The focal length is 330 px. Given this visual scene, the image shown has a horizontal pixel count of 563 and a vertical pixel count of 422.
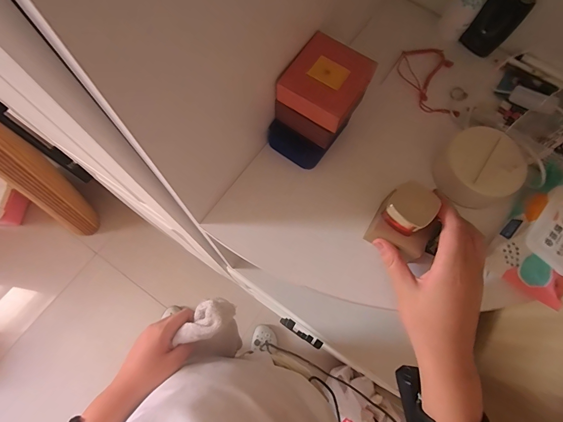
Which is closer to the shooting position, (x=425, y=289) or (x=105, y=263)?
(x=425, y=289)

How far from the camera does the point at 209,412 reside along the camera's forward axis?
34.0cm

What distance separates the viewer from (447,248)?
328 mm

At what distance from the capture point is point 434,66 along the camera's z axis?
47.4cm

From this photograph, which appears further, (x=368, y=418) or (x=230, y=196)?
(x=368, y=418)

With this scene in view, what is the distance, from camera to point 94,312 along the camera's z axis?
1.519 meters

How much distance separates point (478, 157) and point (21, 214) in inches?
71.22

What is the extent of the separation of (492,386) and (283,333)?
875 millimetres

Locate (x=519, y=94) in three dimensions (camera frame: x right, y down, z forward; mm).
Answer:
(327, -160, 449)

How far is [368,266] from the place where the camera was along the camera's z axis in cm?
39.7

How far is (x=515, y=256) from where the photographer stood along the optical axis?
0.373 meters

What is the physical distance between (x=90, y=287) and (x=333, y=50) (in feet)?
5.201

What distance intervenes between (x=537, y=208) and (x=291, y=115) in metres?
0.308

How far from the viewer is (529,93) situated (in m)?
0.443

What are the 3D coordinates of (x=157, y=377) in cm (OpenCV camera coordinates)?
(-17.0, 23.0, 45.2)

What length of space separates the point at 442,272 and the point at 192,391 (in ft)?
1.003

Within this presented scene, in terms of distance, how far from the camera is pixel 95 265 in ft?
4.980

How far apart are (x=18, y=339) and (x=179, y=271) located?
727 millimetres

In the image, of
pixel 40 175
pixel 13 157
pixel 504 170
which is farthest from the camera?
pixel 40 175

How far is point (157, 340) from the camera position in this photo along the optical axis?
475 mm

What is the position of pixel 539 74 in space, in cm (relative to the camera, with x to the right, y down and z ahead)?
(37.1, -19.6, 47.1)

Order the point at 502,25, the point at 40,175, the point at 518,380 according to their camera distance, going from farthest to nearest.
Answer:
1. the point at 40,175
2. the point at 518,380
3. the point at 502,25

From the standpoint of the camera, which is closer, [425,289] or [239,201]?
[425,289]
